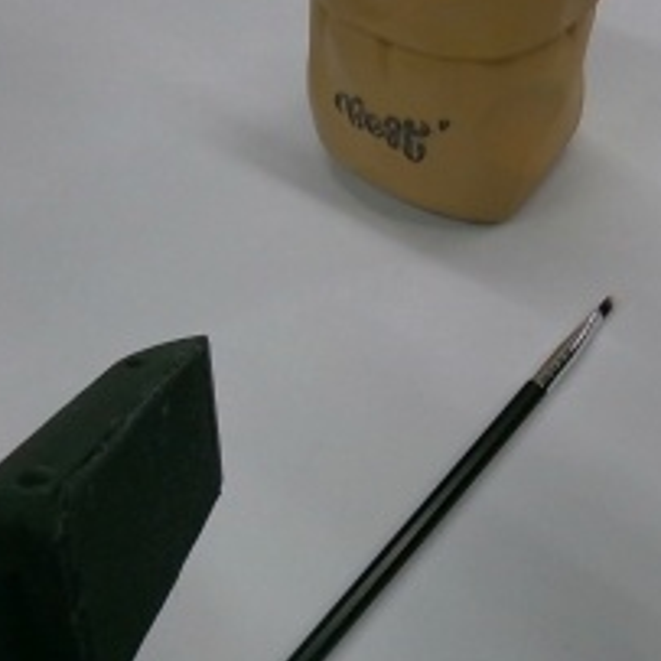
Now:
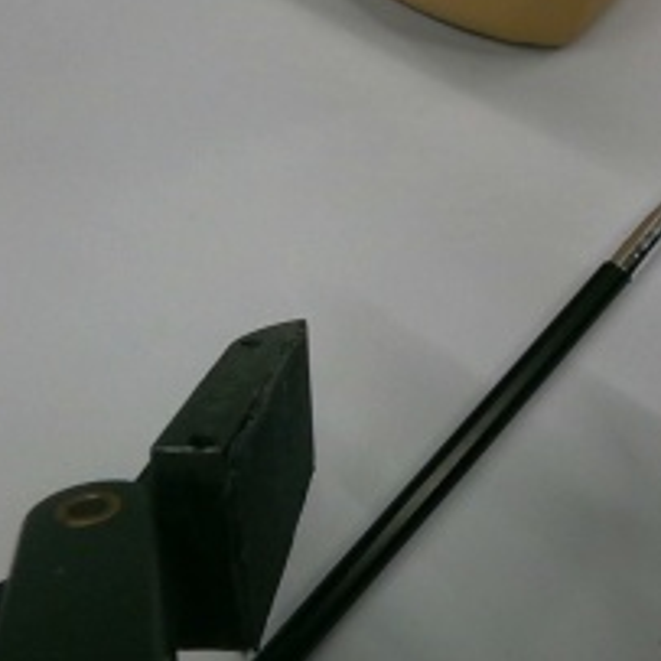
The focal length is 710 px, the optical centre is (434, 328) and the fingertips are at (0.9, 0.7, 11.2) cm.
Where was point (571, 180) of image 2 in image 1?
[505, 321]
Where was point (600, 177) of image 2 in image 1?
[527, 319]
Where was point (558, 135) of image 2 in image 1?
[497, 288]
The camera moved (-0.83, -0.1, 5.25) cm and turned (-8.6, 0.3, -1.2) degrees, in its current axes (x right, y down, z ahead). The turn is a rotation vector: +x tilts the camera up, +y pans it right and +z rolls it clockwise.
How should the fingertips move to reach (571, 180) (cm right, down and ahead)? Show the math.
Same point in image 1: (505, 321)
Lens distortion: small
With the camera's turn undone = (505, 321) rotated by (8.6, -0.3, 1.2) degrees = (503, 215)
Disparity in x = 503 − 571 = -68 px
Pixels from centre = 503 − 434 = 69 px
Depth = (focal length × move right − pixels from centre × move ahead) ÷ disparity = (710 × (-0.83) − 69 × 5.25) ÷ (-68) = (-589.3 − 362.25) ÷ (-68) = -951.55 ÷ (-68) = 14.0 cm
Right of the camera = (x − centre x) × depth ÷ focal length = (571 − 434) × 14.0 ÷ 710 = 2.7 cm
Down from the camera = (y − centre y) × depth ÷ focal length = (180 − 328) × 14.0 ÷ 710 = -2.9 cm
Offset = (right, down, depth) − fingertips = (2.7, -2.9, 14.0) − (0.9, 0.7, 11.2) = (1.8, -3.6, 2.8) cm
Is that point where the fingertips would close? no
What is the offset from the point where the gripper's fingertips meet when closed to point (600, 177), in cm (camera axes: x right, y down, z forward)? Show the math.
Same point in image 1: (527, 319)
Lens distortion: small
With the camera's turn undone = (527, 319) rotated by (8.6, -0.3, 1.2) degrees = (526, 213)
Disparity in x = 526 − 600 = -74 px
Pixels from centre = 526 − 434 = 92 px
Depth = (focal length × move right − pixels from centre × move ahead) ÷ disparity = (710 × (-0.83) − 92 × 5.25) ÷ (-74) = (-589.3 − 483) ÷ (-74) = -1072.3 ÷ (-74) = 14.5 cm
Right of the camera = (x − centre x) × depth ÷ focal length = (600 − 434) × 14.5 ÷ 710 = 3.4 cm
Down from the camera = (y − centre y) × depth ÷ focal length = (177 − 328) × 14.5 ÷ 710 = -3.1 cm
Offset = (right, down, depth) − fingertips = (3.4, -3.1, 14.5) − (0.9, 0.7, 11.2) = (2.5, -3.8, 3.3) cm
Is that point where the fingertips would close? no
